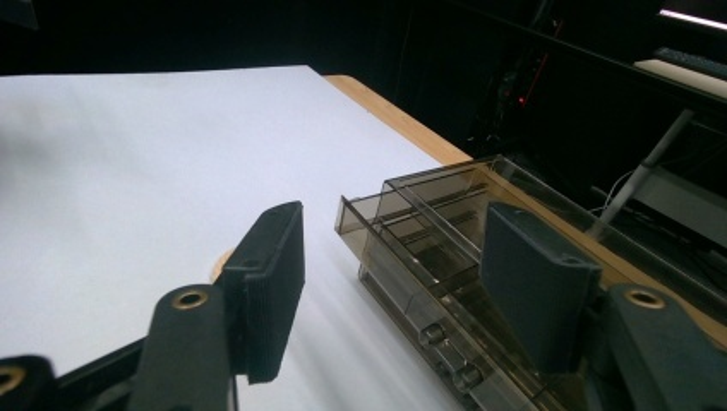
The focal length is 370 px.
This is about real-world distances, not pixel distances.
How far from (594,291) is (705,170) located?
1.823 meters

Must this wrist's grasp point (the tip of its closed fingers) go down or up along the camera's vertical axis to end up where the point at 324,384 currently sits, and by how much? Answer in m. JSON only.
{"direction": "down", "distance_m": 0.111}

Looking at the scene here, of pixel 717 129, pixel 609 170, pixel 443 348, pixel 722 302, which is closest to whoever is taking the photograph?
pixel 443 348

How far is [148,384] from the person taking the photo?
0.047m

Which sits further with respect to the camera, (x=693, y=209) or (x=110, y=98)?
(x=693, y=209)

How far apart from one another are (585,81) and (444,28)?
688mm

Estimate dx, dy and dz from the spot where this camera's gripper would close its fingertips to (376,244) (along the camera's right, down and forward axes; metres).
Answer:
(-0.001, 0.017, 0.113)

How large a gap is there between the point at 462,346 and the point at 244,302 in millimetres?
143

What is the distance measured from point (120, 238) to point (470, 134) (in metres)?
1.735

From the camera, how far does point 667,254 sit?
158.9 centimetres

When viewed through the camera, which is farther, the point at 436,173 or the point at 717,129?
the point at 717,129

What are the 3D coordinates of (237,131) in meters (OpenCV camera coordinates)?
(-0.162, -0.096, 0.482)

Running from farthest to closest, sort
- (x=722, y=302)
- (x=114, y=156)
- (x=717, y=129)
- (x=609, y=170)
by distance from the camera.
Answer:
(x=609, y=170)
(x=717, y=129)
(x=114, y=156)
(x=722, y=302)

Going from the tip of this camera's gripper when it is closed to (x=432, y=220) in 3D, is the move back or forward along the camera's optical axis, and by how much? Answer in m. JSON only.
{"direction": "forward", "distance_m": 0.126}

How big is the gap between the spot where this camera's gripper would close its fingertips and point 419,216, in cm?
13.6

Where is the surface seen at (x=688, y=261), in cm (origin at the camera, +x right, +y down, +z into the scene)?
(138.3, 23.8, 157.1)

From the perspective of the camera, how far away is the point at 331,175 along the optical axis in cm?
43.9

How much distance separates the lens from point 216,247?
32.0 cm

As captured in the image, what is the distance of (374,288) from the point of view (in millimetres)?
304

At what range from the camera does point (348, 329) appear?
0.280m

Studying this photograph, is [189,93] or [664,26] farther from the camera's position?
[664,26]

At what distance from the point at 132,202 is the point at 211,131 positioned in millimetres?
159

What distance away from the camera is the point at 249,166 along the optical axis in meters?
0.423

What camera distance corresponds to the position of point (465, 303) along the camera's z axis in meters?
0.228

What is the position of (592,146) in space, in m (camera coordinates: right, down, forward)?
(1.057, -0.272, 1.706)

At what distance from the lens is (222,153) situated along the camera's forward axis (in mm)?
434

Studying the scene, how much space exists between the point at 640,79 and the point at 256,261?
1.197 m
